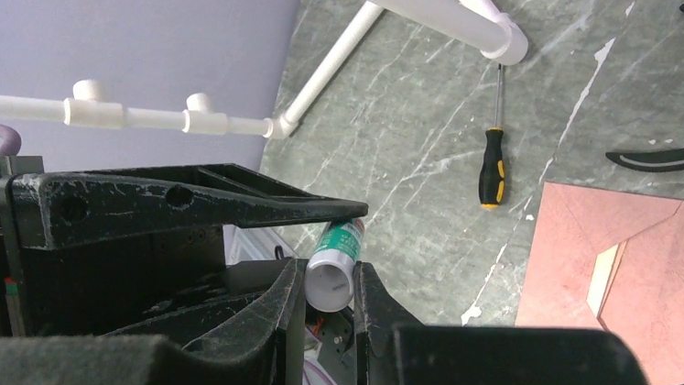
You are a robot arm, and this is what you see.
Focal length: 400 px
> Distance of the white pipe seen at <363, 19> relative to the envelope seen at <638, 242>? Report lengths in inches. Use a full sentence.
The white pipe seen at <363, 19> lies at a distance from the envelope seen at <638, 242> of about 16.6 inches.
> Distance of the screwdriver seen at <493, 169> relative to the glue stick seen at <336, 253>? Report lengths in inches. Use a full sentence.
The screwdriver seen at <493, 169> lies at a distance from the glue stick seen at <336, 253> of about 12.6 inches.
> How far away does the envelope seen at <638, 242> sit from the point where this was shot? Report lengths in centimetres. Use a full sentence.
Relative to the camera, the envelope seen at <638, 242> sits at a depth of 34.1 centimetres.
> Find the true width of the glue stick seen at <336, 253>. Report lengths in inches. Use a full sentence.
The glue stick seen at <336, 253> has a width of 0.6 inches.
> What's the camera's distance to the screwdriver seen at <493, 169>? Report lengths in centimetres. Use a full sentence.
The camera sees the screwdriver seen at <493, 169> at a depth of 41.5 centimetres.
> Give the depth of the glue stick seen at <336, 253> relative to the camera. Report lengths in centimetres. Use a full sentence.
From the lens, the glue stick seen at <336, 253> is about 14.3 centimetres away.
